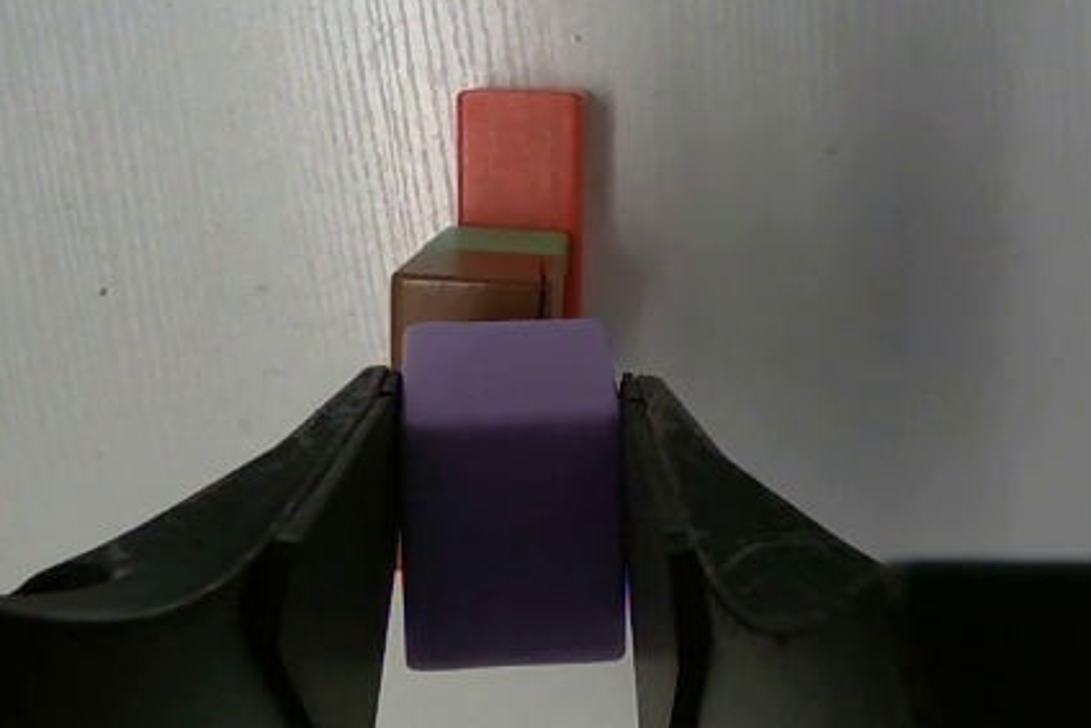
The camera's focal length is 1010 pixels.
- Which is safer from a crop that removes the bottom part of the photo, the red bar or the brown block near <449, 286>? Format: JSON
- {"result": "the red bar"}
- If a scanner read this picture from top to bottom, which of the brown block near <449, 286> or the lilac block near <510, 430> would get scanned last? Format: JSON
- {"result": "the lilac block"}
- Would it be a mistake to say the red bar is farther from the camera than the lilac block near <510, 430>? Format: JSON
- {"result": "no"}
- Suppose a leash fixed at the camera lets a toy go as far as the red bar at most. Could the toy get to the lilac block near <510, 430>? Format: JSON
- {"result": "yes"}
